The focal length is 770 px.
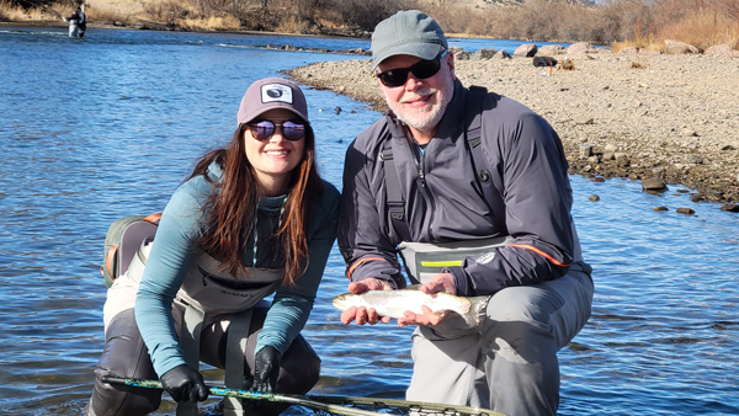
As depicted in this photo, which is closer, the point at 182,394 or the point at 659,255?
the point at 182,394

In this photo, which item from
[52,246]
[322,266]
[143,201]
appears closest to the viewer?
[322,266]

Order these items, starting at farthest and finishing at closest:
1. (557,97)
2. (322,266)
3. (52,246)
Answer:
1. (557,97)
2. (52,246)
3. (322,266)

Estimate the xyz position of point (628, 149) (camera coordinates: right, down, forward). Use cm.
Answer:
(415, -94, 1238)

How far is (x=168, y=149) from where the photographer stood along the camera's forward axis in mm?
14109

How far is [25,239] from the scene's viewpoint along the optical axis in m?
7.90

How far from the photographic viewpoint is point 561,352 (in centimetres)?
545

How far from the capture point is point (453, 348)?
3.93m

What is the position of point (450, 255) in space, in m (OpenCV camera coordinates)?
(0.40, 0.24, 3.88)

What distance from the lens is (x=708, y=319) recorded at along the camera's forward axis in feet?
19.7

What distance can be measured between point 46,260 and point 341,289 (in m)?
2.85

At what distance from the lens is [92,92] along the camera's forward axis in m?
22.3

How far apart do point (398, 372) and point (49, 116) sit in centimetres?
1453

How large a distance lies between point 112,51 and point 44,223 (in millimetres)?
33770

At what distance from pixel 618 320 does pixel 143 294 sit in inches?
154

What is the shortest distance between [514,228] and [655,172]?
8208mm

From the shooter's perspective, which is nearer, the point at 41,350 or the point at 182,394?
the point at 182,394

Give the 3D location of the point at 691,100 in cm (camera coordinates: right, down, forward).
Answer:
(648, -217, 1555)

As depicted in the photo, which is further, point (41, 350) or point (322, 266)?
point (41, 350)

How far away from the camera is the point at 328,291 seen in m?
6.75

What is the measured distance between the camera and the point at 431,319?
133 inches

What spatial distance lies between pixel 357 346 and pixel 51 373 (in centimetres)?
205

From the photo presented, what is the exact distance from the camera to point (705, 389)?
4820 millimetres
